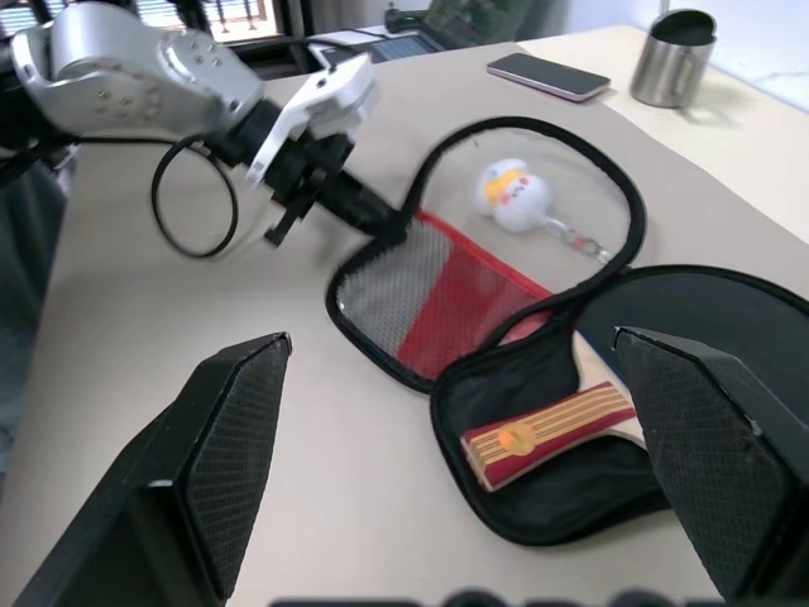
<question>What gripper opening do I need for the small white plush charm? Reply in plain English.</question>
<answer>In reality, the small white plush charm is 44 mm wide.</answer>
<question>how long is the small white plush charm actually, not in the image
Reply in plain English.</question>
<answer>The real-world length of the small white plush charm comes to approximately 63 mm.</answer>
